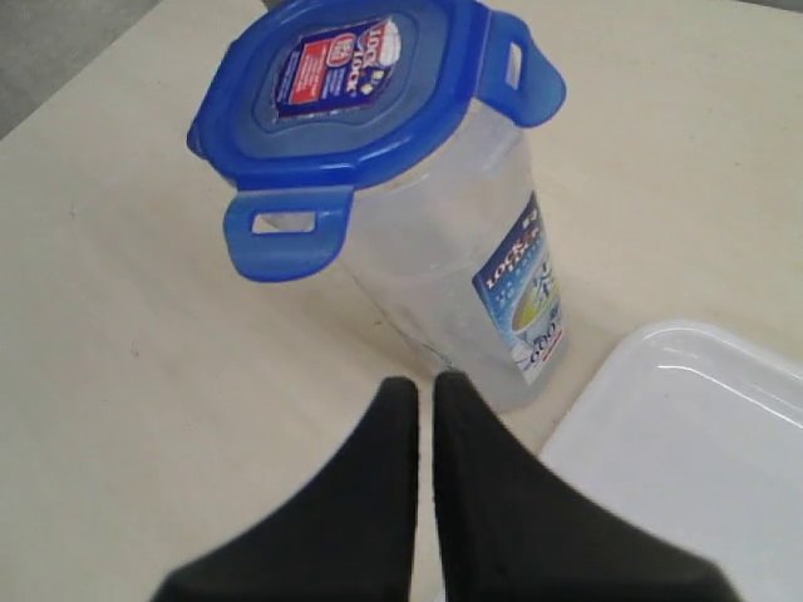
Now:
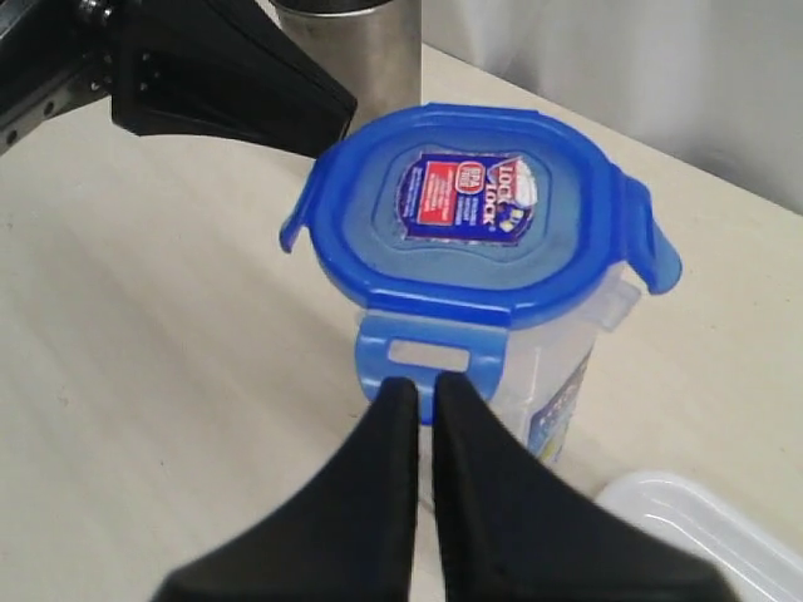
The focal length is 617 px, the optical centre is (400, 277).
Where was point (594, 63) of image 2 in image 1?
out of view
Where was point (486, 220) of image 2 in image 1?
[349, 87]
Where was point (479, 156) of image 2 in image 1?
[353, 26]
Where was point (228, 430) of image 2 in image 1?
[269, 346]
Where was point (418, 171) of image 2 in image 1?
[296, 55]
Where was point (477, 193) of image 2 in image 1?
[345, 64]
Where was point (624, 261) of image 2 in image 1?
[474, 97]
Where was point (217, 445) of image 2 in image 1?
[261, 360]
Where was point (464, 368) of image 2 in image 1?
[313, 226]
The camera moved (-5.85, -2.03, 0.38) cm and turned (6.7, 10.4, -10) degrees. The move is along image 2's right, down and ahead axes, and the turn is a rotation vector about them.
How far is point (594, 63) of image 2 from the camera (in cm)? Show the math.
Same point in image 1: out of view, so can't triangulate
Depth ≈ 47.0 cm
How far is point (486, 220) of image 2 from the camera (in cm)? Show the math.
Same point in image 1: (349, 87)
Lens distortion: small
Without the rotation = (349, 87) rotated by (-6.7, -10.4, 10) degrees = (265, 144)
Disparity in x = 265 − 486 = -221 px
Pixels from centre = 265 − 400 = -135 px
Depth = (focal length × move right − pixels from centre × move ahead) / disparity = (617 × (-5.85) − (-135) × 0.38) / (-221) = (-3609.45 − (-51.3)) / (-221) = -3558.15 / (-221) = 16.1 cm
